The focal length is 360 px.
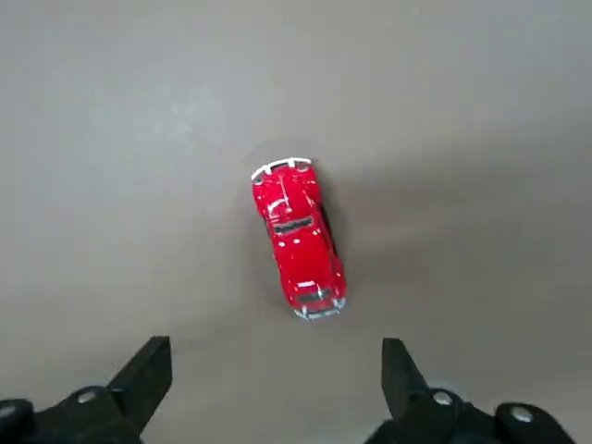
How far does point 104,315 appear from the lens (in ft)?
0.939

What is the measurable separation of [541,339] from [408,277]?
117 millimetres

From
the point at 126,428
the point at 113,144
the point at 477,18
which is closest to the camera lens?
the point at 126,428

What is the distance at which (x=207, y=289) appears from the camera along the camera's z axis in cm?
27.8

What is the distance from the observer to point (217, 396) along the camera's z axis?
29.7 cm

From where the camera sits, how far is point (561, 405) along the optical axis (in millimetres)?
286

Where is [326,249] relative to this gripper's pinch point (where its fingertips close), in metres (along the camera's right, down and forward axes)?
(0.027, -0.036, 0.084)

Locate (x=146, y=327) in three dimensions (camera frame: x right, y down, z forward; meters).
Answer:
(-0.121, 0.081, 0.287)

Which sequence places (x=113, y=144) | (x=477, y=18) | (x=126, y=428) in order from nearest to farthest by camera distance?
1. (x=126, y=428)
2. (x=477, y=18)
3. (x=113, y=144)

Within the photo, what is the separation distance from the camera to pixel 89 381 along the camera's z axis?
29.9 cm

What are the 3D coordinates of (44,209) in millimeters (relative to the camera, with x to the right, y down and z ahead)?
(-192, -13, 270)

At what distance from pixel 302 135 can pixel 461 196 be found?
12.2 centimetres

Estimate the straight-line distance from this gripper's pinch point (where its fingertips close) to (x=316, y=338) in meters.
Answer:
0.134

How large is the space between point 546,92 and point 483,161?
0.059 metres

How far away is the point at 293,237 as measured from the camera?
0.237 metres

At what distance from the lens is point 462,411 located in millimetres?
91

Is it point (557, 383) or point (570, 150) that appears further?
point (557, 383)

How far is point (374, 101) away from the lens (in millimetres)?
246

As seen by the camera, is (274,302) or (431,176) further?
(274,302)

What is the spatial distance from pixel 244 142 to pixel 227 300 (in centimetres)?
12.1

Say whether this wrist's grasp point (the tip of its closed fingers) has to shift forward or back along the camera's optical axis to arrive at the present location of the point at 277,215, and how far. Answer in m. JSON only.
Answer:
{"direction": "forward", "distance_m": 0.082}

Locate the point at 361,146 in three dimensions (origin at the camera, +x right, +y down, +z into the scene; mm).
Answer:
(45, -57, 252)

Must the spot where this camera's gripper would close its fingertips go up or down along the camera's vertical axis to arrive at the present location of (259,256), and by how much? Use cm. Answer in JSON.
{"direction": "up", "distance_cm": 2.8}

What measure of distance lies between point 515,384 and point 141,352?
0.290m

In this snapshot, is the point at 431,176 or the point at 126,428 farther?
the point at 431,176

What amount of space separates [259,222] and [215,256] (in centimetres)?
4.4

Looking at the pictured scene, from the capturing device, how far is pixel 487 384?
285 mm
